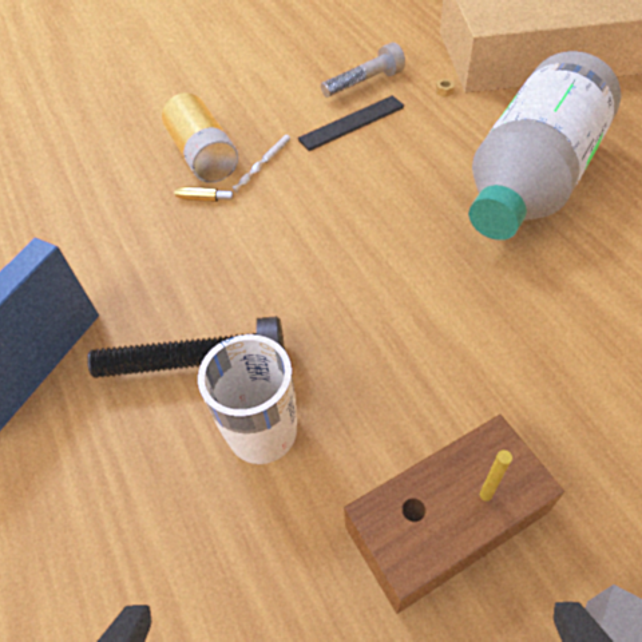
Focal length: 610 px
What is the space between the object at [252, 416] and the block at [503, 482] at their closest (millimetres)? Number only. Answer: 45
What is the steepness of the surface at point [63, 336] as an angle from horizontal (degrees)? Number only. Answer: 90
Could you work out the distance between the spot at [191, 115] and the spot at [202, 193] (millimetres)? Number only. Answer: 55
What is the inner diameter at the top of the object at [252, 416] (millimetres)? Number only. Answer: 35
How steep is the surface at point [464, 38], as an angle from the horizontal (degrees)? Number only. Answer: 89
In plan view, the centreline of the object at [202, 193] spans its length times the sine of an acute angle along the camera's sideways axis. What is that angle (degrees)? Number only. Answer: 79
